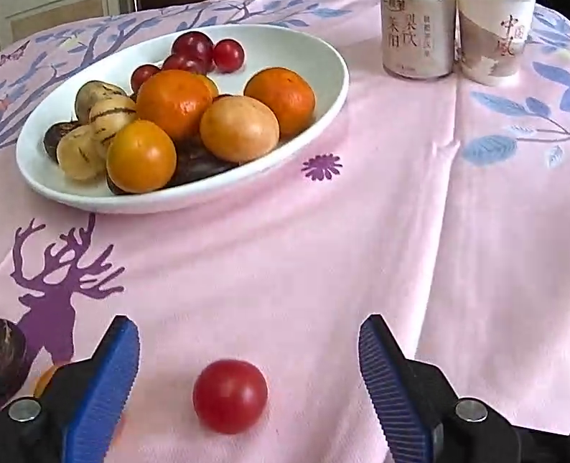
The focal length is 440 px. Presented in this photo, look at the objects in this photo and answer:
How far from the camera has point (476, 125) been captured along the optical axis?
28.6cm

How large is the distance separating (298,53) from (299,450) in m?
0.31

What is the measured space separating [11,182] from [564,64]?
496mm

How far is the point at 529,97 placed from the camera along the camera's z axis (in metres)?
0.30

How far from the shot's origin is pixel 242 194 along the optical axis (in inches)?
10.47

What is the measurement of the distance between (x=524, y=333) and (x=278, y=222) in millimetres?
143

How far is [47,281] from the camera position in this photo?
0.23 metres

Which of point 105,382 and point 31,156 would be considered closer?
point 105,382

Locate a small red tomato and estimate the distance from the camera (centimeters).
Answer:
(230, 395), 15.6 centimeters

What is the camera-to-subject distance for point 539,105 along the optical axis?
0.951ft

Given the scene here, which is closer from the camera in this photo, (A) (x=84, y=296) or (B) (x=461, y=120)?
(A) (x=84, y=296)

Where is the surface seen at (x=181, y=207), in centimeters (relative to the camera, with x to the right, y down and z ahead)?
(-5.8, -1.4, 24.5)

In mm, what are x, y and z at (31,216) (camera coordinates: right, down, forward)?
(-177, -9, 275)

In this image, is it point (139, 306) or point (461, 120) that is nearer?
point (139, 306)

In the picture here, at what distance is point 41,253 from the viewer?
0.818 ft

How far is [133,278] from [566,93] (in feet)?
1.14

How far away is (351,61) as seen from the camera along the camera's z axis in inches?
14.92

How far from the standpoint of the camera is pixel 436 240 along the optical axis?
223 mm
